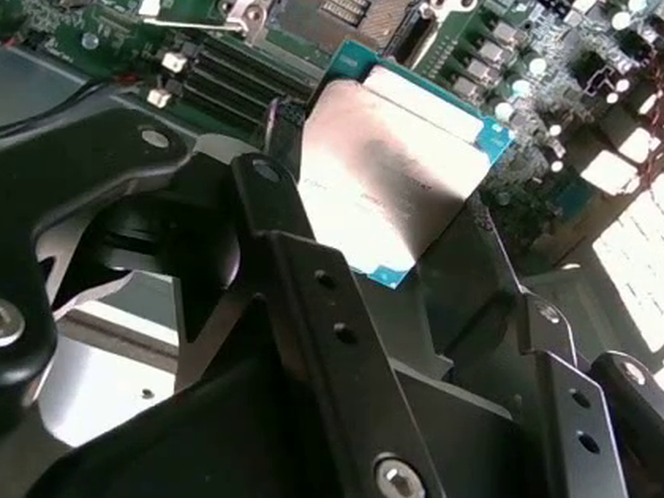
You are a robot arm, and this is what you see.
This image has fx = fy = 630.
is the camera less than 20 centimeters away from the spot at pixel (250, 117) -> No.
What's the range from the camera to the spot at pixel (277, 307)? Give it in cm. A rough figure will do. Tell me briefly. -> Relative to the camera, the spot at pixel (277, 307) sits at a depth of 8 centimeters.
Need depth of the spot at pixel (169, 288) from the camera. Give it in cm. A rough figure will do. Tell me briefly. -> The spot at pixel (169, 288) lies at roughly 23 centimeters from the camera.
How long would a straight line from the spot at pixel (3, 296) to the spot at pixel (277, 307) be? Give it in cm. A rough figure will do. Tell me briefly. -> Between the spot at pixel (3, 296) and the spot at pixel (277, 307), the distance is 3 centimeters.
